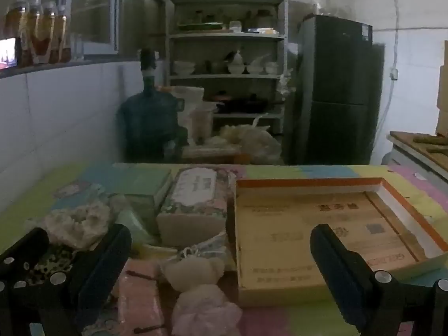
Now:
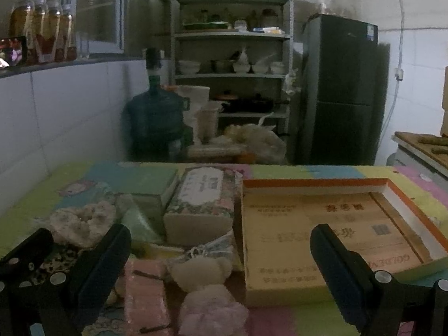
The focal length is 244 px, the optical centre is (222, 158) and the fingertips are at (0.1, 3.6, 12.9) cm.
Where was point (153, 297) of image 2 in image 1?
[146, 298]
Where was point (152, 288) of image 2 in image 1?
[145, 289]
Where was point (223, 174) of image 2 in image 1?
[216, 175]
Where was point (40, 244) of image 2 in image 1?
[35, 244]
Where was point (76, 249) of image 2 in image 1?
[70, 250]
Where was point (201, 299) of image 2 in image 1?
[194, 299]
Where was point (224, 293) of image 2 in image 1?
[217, 293]
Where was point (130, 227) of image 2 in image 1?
[129, 228]
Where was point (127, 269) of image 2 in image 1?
[122, 270]
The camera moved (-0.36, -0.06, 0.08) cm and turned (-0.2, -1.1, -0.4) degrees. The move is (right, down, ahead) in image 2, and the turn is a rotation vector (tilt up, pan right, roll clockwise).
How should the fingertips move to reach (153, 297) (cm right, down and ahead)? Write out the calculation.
In image 1: (146, 298)
Lens distortion: too large to triangulate
Estimated depth ≈ 19.6 cm
Right of the camera ≈ -6.5 cm
Down from the camera ≈ 13.1 cm
From the fingertips = (right, down, depth) − fingertips = (-6.5, 13.1, 19.6) − (0.1, 3.6, 12.9) = (-6.6, 9.5, 6.7) cm
Between the fingers? no
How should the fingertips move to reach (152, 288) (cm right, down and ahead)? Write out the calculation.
In image 1: (145, 289)
Lens distortion: too large to triangulate
Estimated depth ≈ 20.4 cm
Right of the camera ≈ -6.8 cm
Down from the camera ≈ 12.6 cm
From the fingertips = (right, down, depth) − fingertips = (-6.8, 12.6, 20.4) − (0.1, 3.6, 12.9) = (-6.9, 9.0, 7.5) cm
Between the fingers? no
